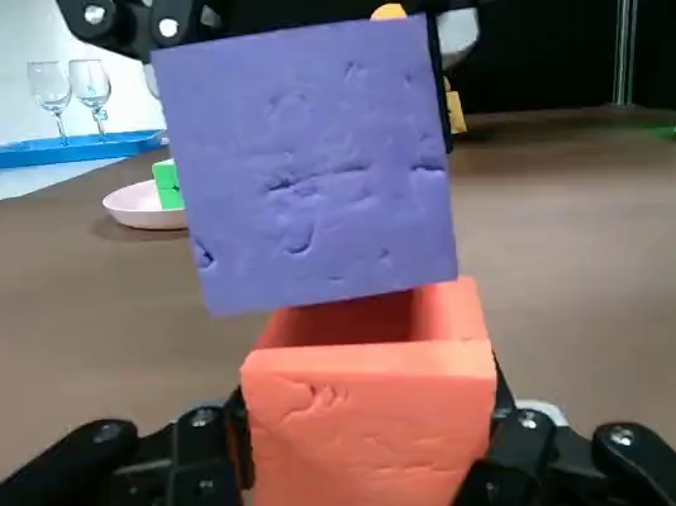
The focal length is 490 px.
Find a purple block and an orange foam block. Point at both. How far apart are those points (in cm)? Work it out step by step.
Purple block: at (308, 144), depth ≈ 8.7 cm
Orange foam block: at (370, 391), depth ≈ 10.2 cm
Offset in the image plane ≈ 5.0 cm
Depth offset = 10.2 - 8.7 = 1.5 cm
Straight-line distance = √(offset in the image plane² + depth offset²) = √(5.0² + 1.5²) = 5.2 cm
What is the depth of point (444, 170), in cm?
9.0
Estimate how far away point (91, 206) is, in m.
0.54
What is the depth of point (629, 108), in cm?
123.5
